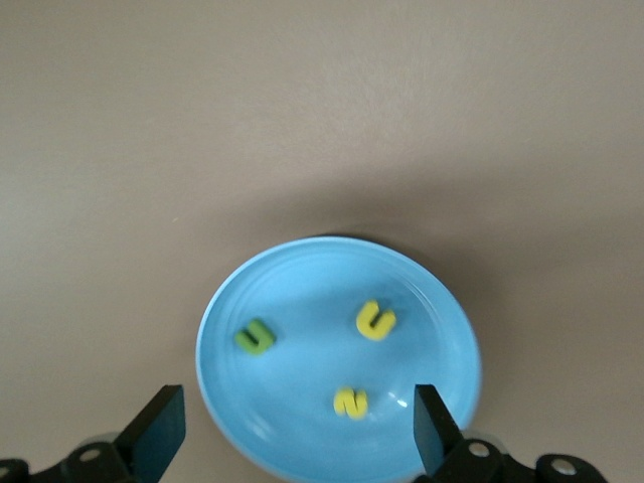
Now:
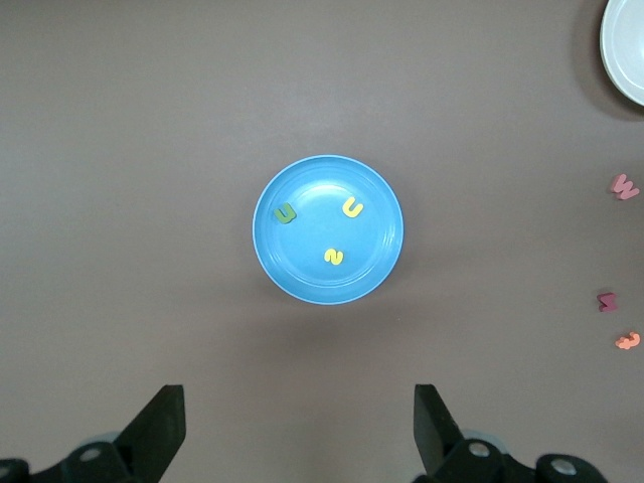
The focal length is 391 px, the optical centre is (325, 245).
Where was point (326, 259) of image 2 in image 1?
[337, 409]
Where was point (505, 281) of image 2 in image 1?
out of view
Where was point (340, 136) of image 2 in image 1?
[340, 187]
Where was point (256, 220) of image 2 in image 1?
[201, 360]
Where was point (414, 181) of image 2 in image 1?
[494, 259]
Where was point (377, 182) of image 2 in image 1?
[421, 277]
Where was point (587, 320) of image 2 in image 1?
out of view
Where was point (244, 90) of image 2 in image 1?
[148, 121]
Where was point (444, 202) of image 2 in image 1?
[558, 294]
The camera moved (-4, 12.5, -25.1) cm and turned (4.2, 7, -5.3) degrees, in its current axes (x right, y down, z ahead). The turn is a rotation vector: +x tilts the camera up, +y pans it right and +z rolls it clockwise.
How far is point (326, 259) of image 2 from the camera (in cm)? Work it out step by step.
Match in image 1: (337, 409)
Lens distortion: small
Without the rotation = (337, 409) rotated by (-4.2, -7, 5.3) degrees = (272, 443)
Parallax in y = 443 - 259 = 184 px
Pixels from centre = 443 - 245 = 198 px
Depth = (focal length * move down - pixels from centre * move ahead) / parallax = (391 * 12.5 - 198 * (-25.1)) / 184 = (4887.5 - (-4969.8)) / 184 = 9857.3 / 184 = 53.6 cm
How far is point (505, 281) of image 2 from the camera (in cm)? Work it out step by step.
Match in image 1: out of view, so can't triangulate
Depth: about 54.6 cm
